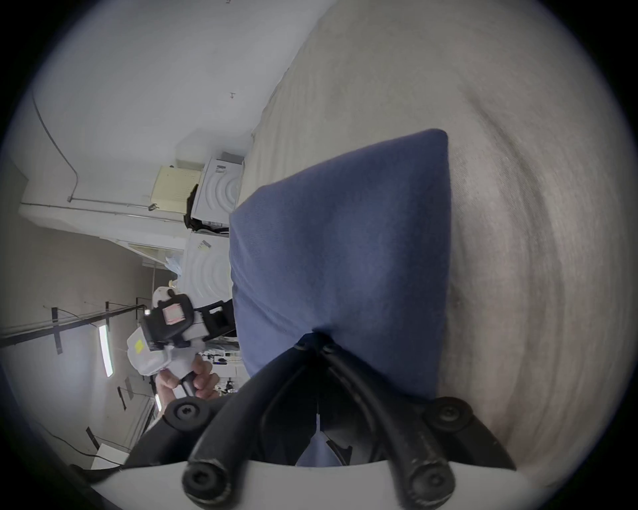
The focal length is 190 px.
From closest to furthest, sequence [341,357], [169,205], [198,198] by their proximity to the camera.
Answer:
1. [341,357]
2. [198,198]
3. [169,205]

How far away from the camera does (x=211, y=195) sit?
1.253 metres

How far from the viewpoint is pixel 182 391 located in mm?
167

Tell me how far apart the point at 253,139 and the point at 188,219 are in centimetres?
75.0

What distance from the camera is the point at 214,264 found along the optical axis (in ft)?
3.964

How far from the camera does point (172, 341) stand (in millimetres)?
154

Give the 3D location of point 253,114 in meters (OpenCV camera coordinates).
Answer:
(-0.458, -0.980, 1.025)

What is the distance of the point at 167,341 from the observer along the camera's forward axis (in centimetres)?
15.3

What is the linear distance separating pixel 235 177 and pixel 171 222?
1.163 meters

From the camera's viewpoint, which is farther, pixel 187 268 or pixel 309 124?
pixel 187 268

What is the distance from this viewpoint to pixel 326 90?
0.142 metres

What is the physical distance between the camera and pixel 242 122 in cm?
108.2

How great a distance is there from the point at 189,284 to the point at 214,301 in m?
0.211

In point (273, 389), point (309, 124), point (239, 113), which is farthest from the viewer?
point (239, 113)

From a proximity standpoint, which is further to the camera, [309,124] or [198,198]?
[198,198]

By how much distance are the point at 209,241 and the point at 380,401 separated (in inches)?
56.00

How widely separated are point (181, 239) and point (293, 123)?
228.1 cm

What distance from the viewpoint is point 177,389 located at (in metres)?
0.165

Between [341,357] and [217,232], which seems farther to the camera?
[217,232]

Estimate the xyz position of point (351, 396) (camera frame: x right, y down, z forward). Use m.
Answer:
(0.013, 0.057, 0.062)

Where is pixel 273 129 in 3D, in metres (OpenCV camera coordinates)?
(-0.093, -0.256, 0.325)

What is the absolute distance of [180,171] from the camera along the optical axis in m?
1.346
